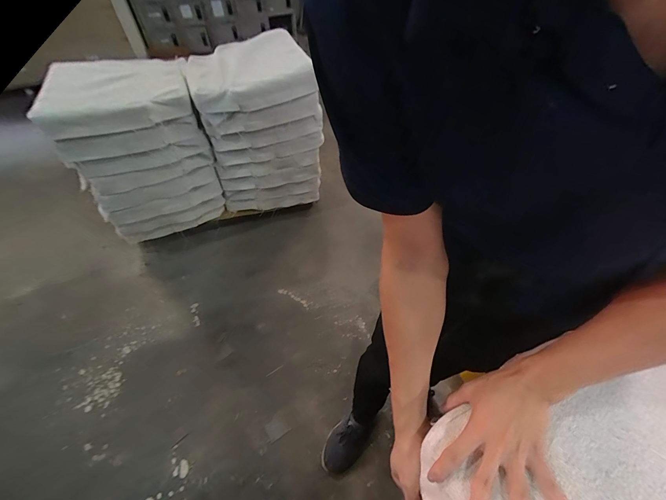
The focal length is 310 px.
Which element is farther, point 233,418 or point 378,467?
point 233,418

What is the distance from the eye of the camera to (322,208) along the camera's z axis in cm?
183.2

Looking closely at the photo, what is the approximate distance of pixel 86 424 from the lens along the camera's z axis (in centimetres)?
118.5

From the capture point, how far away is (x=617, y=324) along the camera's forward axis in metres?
0.32

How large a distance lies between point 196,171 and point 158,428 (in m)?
1.10

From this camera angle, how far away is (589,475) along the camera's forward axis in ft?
1.16

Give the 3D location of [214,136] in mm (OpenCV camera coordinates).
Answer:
(-522, -497, 1352)

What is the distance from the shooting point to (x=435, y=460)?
0.40m

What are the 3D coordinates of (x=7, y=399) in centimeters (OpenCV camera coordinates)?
(-134.0, 61.4, 126.8)

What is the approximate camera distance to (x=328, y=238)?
1682mm

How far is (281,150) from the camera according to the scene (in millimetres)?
1433

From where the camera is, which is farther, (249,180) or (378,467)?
(249,180)

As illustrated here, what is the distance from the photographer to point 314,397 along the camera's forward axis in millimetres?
1210

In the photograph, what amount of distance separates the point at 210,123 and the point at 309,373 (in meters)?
1.12

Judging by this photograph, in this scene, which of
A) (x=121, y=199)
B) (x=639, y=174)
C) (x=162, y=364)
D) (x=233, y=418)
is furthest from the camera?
(x=121, y=199)

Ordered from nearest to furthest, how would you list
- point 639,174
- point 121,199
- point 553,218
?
point 639,174, point 553,218, point 121,199

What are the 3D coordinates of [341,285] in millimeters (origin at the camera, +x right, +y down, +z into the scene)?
(42, 176, 1528)

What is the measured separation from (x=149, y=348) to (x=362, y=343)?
0.94 meters

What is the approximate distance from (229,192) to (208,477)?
1.21 m

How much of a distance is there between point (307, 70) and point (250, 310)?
1.14 metres

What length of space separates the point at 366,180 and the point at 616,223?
0.686 ft

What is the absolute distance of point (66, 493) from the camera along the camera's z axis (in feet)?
3.44

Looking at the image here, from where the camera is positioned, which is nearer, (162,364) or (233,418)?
(233,418)
